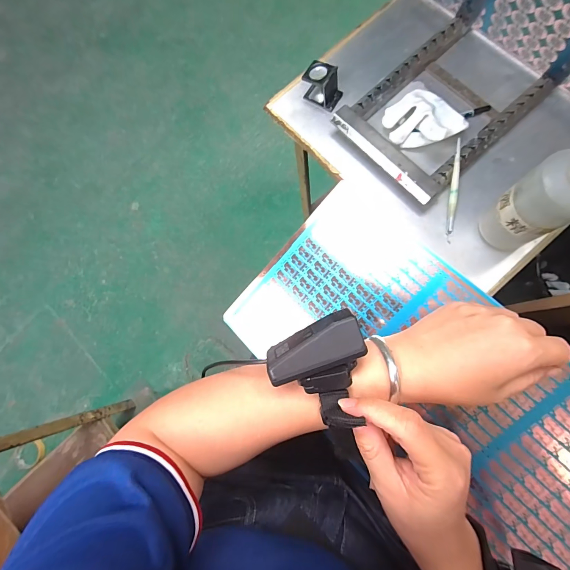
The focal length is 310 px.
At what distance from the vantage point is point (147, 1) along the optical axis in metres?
1.24

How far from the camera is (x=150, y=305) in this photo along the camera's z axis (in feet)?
3.34

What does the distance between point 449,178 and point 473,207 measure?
59 mm

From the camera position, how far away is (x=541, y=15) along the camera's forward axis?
38.2 cm

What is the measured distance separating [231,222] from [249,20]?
2.597 feet

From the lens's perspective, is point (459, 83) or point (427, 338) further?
point (459, 83)

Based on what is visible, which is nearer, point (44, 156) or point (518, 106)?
point (518, 106)

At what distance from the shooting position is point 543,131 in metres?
0.48

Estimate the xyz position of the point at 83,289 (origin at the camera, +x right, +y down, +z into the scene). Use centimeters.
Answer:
(-67.7, 1.4, 105.6)

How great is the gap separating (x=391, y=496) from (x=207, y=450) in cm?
13.2

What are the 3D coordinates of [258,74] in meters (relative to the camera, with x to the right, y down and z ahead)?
(-0.098, -0.769, 1.147)

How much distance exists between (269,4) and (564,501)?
1.57 metres

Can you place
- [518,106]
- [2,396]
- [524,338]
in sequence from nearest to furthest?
1. [524,338]
2. [518,106]
3. [2,396]

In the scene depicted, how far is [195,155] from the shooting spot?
110.5cm

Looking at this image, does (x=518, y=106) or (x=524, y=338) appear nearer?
(x=524, y=338)

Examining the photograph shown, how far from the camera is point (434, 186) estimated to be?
446mm

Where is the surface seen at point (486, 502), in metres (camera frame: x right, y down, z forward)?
(0.216, 0.233, 0.336)

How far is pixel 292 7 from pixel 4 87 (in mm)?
1133

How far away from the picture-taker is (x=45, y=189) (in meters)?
1.12

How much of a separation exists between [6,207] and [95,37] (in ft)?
2.39

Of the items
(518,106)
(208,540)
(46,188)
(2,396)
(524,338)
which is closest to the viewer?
(524,338)

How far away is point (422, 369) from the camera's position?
22.6 cm

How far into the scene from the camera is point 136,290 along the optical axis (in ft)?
3.39
